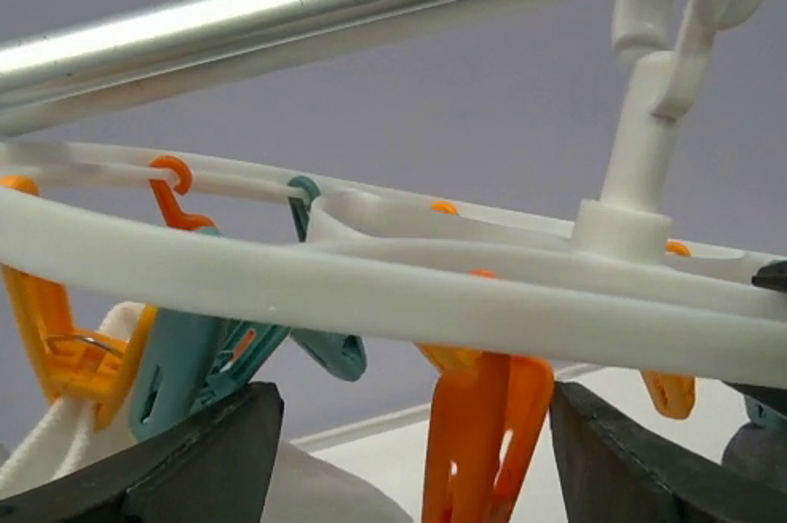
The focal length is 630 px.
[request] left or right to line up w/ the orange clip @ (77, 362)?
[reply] Left
